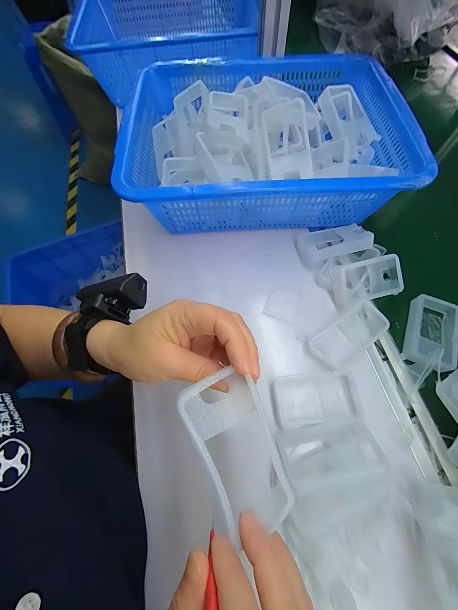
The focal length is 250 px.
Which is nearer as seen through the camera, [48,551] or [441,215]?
[48,551]

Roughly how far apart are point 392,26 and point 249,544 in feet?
3.192

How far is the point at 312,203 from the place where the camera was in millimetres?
329

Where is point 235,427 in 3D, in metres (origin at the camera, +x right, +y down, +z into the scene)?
(0.006, 0.115, 0.232)

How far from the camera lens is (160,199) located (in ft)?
0.931

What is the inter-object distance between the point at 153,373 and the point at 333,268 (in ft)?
0.900

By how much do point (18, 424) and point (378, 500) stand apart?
30.1 cm

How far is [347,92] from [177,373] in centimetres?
46.5

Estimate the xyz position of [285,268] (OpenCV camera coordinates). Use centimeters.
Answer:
(9.0, -5.9, 39.8)

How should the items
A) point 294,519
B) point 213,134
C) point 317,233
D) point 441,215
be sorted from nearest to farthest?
point 294,519
point 213,134
point 317,233
point 441,215

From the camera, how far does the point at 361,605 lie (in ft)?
0.727

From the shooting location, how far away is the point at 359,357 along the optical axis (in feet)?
1.032

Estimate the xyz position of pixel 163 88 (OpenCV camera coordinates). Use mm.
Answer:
(-111, -370, 422)

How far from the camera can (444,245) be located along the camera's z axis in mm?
931

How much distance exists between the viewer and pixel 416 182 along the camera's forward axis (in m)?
0.283

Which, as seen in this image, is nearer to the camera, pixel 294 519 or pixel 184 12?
pixel 294 519

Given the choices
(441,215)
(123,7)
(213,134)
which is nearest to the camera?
(213,134)

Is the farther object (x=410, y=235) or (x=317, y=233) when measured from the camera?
(x=410, y=235)

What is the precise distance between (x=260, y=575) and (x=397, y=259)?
36.4 centimetres

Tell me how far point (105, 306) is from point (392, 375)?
34.5 cm

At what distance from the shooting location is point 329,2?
0.652 metres

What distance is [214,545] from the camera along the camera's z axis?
139 mm

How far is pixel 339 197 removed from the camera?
0.321 metres
